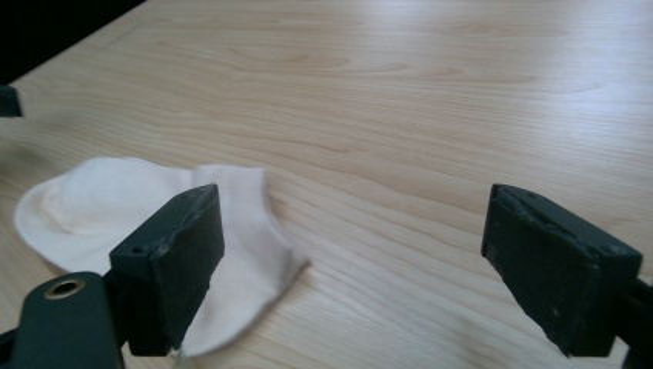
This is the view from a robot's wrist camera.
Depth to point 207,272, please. Approximately 85 millimeters.
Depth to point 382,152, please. Approximately 198 millimeters.
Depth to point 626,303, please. Approximately 62 millimeters.
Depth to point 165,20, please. Approximately 443 millimeters.
